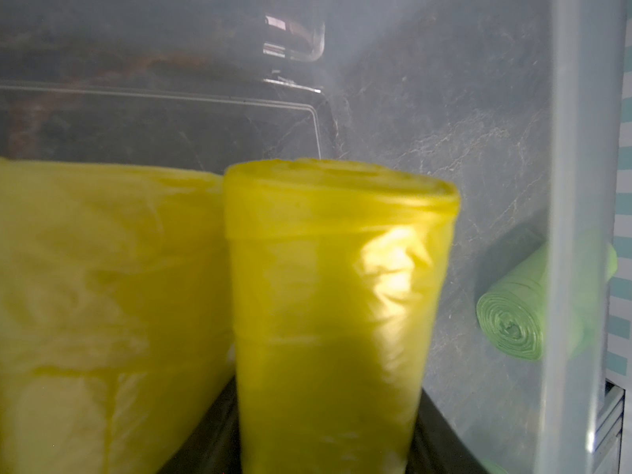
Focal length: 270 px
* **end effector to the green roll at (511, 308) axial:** 8.0 cm
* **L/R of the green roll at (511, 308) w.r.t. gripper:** right
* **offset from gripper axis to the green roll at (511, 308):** right by 13.7 cm and down by 4.1 cm
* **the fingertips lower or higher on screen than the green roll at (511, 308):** lower
